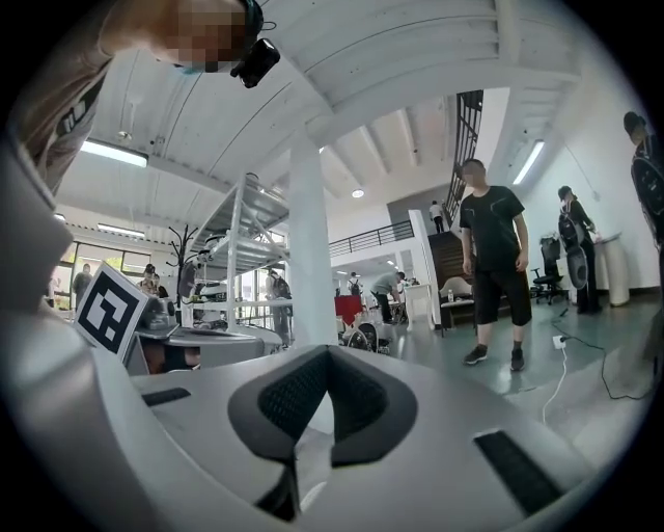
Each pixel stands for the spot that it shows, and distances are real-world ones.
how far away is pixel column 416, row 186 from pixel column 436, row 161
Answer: approx. 137cm
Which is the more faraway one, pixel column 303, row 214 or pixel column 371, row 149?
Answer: pixel column 371, row 149
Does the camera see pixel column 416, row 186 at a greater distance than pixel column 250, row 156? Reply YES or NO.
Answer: YES
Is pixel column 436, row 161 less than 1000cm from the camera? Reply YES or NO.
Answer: YES
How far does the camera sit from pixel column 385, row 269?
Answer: approx. 631cm
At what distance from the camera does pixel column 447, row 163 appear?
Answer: approx. 454cm
